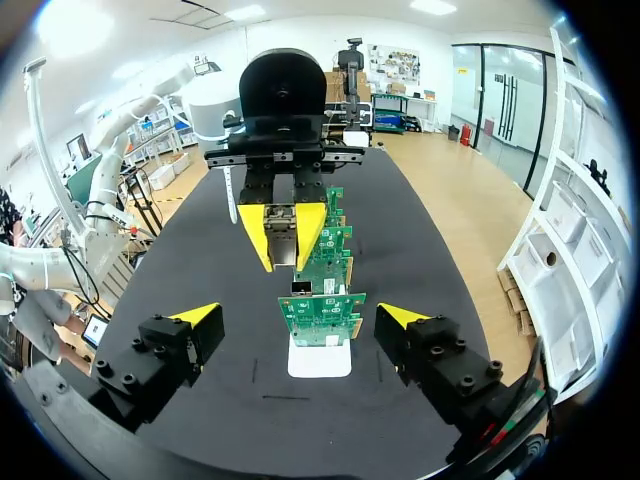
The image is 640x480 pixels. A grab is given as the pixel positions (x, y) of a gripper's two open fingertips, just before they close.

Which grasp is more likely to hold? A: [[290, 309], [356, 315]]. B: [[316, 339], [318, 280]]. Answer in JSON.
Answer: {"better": "B", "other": "too_narrow"}

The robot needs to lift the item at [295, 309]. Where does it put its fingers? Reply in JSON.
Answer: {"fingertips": [[272, 309], [375, 313]]}

